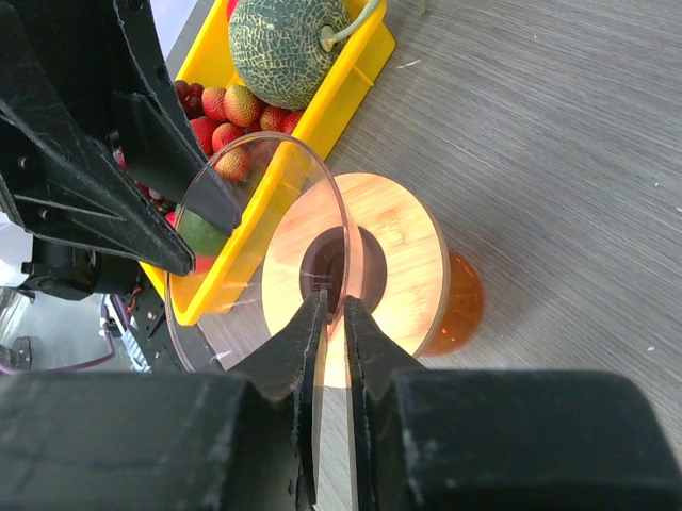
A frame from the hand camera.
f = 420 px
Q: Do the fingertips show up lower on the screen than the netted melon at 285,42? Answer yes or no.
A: Yes.
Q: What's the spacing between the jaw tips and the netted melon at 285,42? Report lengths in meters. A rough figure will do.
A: 0.29 meters.
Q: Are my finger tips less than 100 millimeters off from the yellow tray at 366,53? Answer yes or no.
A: no
